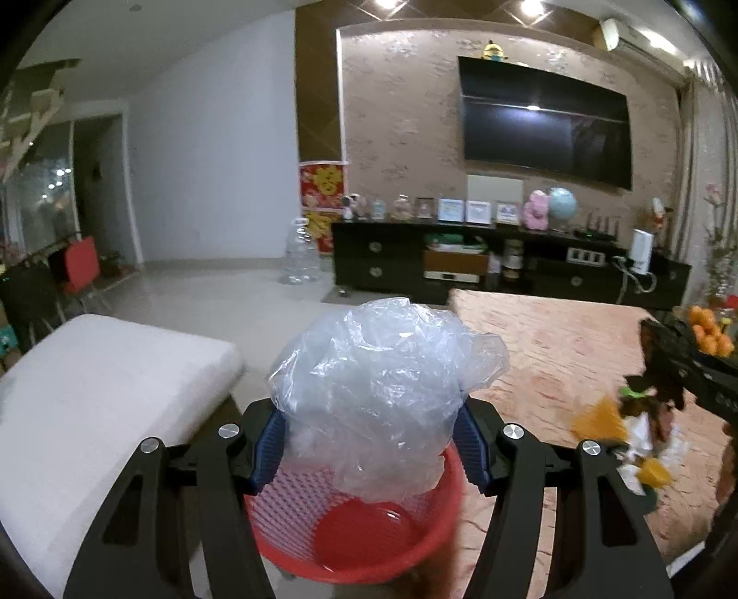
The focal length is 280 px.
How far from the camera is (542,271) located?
4.137 feet

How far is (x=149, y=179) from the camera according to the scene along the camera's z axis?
214.0cm

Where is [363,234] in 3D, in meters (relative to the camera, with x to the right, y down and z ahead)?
(-0.031, -0.380, 1.461)

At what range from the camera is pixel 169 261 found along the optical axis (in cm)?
252.5

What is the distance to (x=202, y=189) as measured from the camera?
206.9cm

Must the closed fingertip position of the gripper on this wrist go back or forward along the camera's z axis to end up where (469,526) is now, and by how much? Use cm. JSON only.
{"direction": "forward", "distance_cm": 8.1}

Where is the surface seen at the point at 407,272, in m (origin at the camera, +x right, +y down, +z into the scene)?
(0.203, -0.187, 1.515)

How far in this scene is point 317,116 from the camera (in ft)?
5.243

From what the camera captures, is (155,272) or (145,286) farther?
(155,272)

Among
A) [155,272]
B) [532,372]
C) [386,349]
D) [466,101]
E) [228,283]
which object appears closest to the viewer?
[386,349]

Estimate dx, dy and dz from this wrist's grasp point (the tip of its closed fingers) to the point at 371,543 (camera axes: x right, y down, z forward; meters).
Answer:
(0.002, 0.223, 0.101)

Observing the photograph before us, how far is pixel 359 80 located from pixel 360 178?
0.714 metres

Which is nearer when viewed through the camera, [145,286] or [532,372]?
[532,372]

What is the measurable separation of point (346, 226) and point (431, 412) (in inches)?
57.40

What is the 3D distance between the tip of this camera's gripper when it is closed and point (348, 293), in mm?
1559

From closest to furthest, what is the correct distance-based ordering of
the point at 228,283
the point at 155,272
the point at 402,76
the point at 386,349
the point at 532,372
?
the point at 386,349 < the point at 532,372 < the point at 402,76 < the point at 228,283 < the point at 155,272

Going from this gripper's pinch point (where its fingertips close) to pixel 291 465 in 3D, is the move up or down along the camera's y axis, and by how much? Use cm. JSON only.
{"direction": "down", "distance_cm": 2.7}

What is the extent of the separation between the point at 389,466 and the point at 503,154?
176.6 cm

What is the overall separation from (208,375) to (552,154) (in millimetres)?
1924

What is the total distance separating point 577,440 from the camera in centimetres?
27.8

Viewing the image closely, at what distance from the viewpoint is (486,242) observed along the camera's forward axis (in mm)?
1465

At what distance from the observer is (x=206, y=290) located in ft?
6.238

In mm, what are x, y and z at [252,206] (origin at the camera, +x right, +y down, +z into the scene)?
(-927, -799, 2042)

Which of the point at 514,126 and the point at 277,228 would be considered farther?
the point at 277,228

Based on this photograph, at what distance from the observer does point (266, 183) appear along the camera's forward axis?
6.321ft

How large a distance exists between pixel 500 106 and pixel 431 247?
98.5 centimetres

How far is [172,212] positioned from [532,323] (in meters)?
3.046
